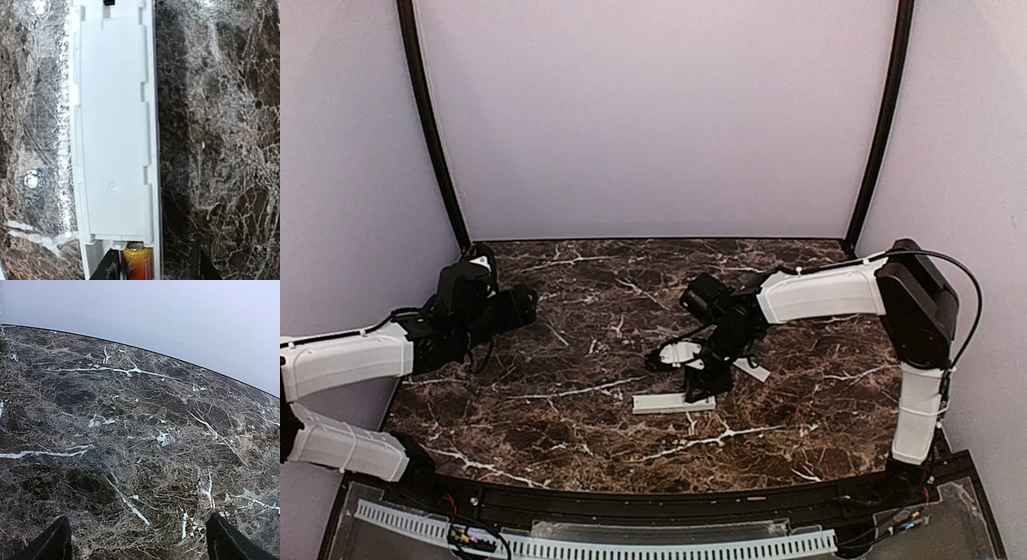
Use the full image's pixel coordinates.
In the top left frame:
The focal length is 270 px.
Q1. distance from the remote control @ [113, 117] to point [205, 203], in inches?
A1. Roughly 2.1 inches

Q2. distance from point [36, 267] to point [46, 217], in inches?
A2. Roughly 1.2 inches

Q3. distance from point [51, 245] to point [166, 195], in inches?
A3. Roughly 2.4 inches

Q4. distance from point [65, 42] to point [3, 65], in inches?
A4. Roughly 1.3 inches

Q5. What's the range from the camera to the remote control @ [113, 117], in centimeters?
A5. Roughly 8.4 centimeters

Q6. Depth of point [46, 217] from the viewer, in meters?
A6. Roughly 0.117 meters

